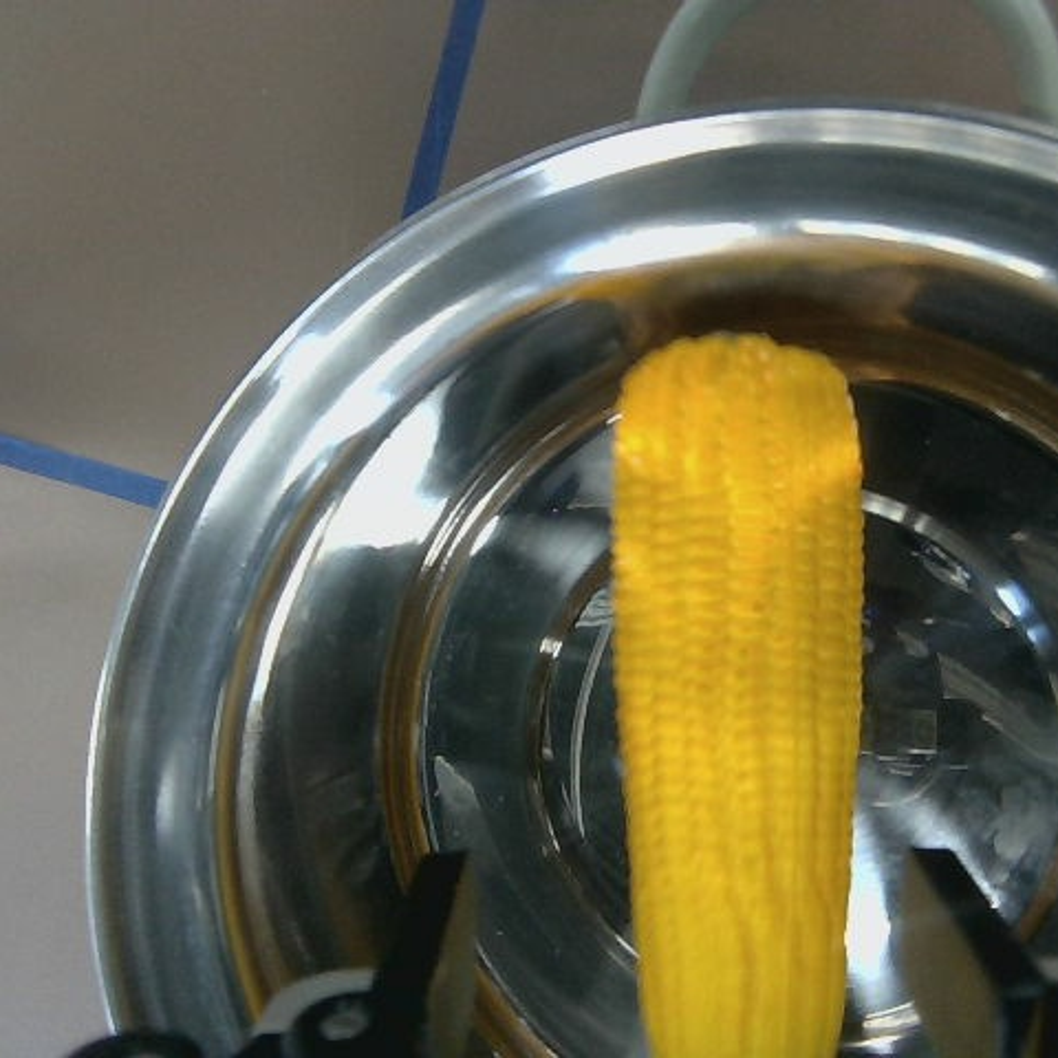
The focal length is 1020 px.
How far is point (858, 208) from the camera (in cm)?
16.8
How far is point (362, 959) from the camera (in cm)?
13.0
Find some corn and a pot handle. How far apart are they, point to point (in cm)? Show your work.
Corn: at (737, 512), depth ~ 16.5 cm
Pot handle: at (1041, 104), depth ~ 16.4 cm
Gap in the image plane ~ 8.2 cm
Depth gap = 16.5 - 16.4 = 0.1 cm
Total distance = sqrt(gap in the image plane**2 + depth gap**2) = sqrt(8.2**2 + 0.1**2) = 8.2 cm
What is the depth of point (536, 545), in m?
0.256
